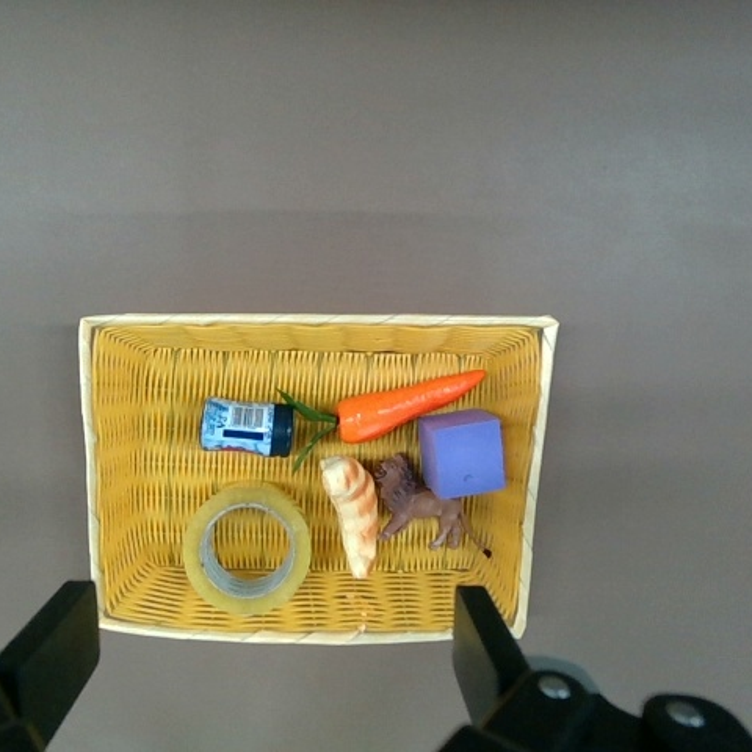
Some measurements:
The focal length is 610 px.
Question: Is 25 in more than the distance from the fingertips to the basket at pixel [318, 325]?
Answer: yep

